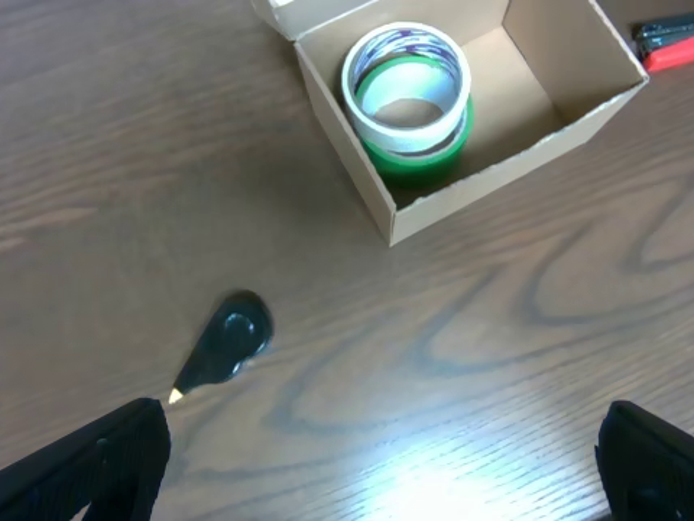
[request] What's the range from the camera to the point at (315, 476)?
[reply] Approx. 34.9 cm.
[request] Do you think the point at (28, 492) or the point at (500, 126) is closer to the camera?
[reply] The point at (28, 492).
[request] What depth does the camera see the point at (502, 229) at?
[reply] Approx. 37.3 cm.
[request] What's the camera depth reading for the point at (26, 100)?
[reply] Approx. 42.8 cm.
[request] What is the depth value of the point at (180, 154)?
[reply] Approx. 40.7 cm.
